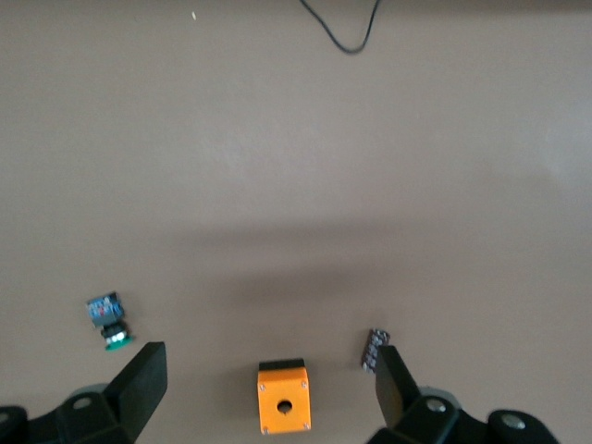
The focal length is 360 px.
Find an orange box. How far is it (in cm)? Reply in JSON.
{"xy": [282, 381], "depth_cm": 50.2}
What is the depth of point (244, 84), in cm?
51.2
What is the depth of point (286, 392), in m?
0.503
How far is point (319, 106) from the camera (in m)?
0.524
